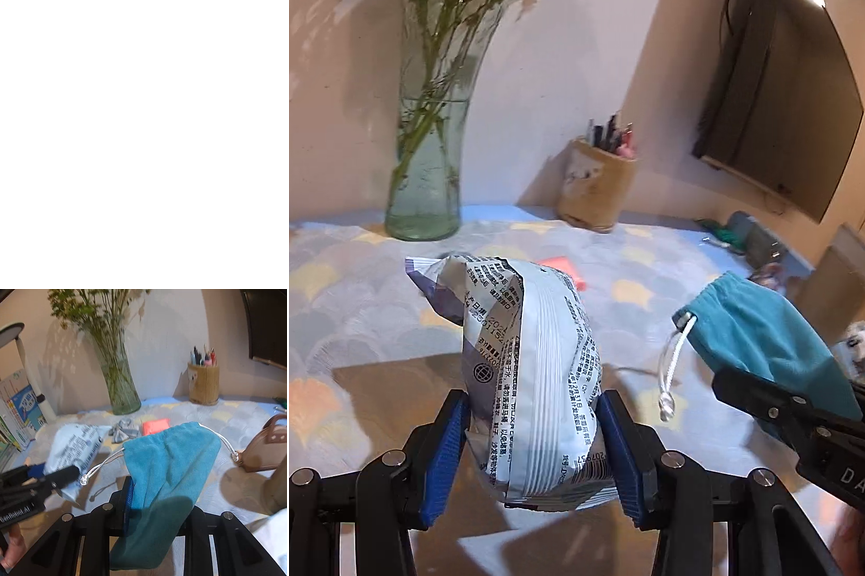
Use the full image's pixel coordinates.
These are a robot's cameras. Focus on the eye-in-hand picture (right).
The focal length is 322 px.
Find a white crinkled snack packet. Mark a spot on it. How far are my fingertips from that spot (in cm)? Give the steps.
Where the fingertips would meet: at (530, 398), depth: about 13.1 cm
White crinkled snack packet: at (535, 368), depth: about 9.9 cm
Ahead = object depth - fingertip depth = 9.9 - 13.1 = -3.2 cm
Right of the fingertips: about 0.2 cm
Down from the fingertips: about -1.8 cm
Straight-line distance = sqrt(ahead^2 + right^2 + down^2) = sqrt((-3.2)^2 + 0.2^2 + (-1.8)^2) = 3.7 cm
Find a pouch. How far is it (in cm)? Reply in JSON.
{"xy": [765, 337], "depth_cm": 14.7}
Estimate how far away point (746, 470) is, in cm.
20.2
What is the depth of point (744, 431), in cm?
23.3
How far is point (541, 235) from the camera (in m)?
0.379
